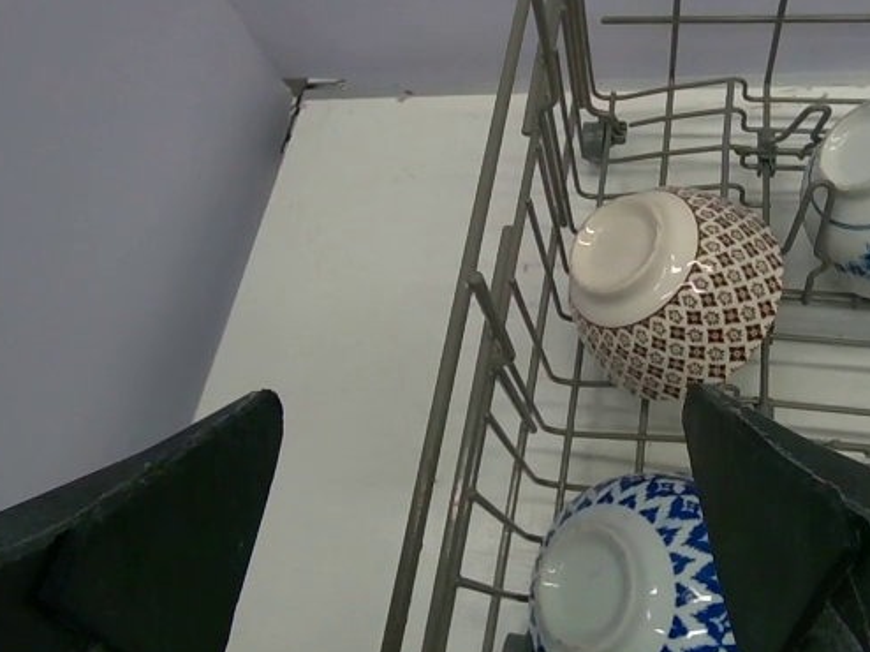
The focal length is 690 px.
I want to know the distance between the gripper fingertips and the blue-patterned bowl @ <634, 594>. (Unit: cm) Roughly is fine. Reply in plain English. -> Estimated at 15 cm.
How far away does the brown-patterned bowl @ <678, 289> sit from the point where this was shot in cm? Roughly is fine. Reply in plain English. -> Estimated at 31 cm.
Should the hand be moved left or right to match up with the brown-patterned bowl @ <678, 289>? Reply in plain English. -> I'd say right.
